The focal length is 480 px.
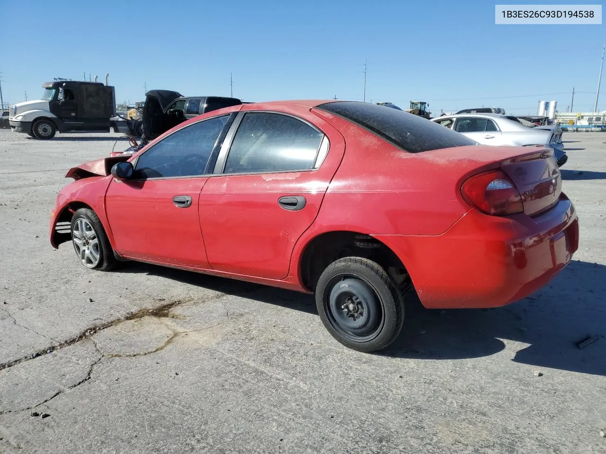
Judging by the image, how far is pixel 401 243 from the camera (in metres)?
2.78

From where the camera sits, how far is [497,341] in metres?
3.21

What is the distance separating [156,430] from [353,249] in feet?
5.35

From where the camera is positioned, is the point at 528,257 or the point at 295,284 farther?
the point at 295,284

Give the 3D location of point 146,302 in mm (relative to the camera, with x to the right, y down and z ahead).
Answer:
(-1288, 624, 3979)

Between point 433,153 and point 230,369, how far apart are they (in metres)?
1.79

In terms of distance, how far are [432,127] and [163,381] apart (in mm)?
2563

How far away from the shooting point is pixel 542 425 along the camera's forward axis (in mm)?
2336

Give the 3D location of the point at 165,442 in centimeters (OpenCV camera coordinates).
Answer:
(-64, 101, 228)

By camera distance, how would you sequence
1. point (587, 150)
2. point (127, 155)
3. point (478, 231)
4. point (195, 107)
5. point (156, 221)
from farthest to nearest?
1. point (587, 150)
2. point (195, 107)
3. point (127, 155)
4. point (156, 221)
5. point (478, 231)

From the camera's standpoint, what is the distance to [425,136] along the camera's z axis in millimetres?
3338

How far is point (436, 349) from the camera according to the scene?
312 centimetres

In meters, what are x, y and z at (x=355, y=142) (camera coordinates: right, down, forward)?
(0.33, -0.54, 3.10)

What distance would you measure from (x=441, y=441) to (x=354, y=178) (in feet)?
4.96

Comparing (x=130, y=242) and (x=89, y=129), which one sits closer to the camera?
(x=130, y=242)

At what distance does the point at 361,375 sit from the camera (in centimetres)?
283

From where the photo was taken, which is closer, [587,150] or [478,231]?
[478,231]

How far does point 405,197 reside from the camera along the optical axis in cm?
274

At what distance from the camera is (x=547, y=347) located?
10.2 ft

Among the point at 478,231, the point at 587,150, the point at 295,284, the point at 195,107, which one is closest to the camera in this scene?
the point at 478,231

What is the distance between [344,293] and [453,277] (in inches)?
28.0

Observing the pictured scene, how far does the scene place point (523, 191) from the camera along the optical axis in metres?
2.73

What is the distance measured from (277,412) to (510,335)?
5.76 ft
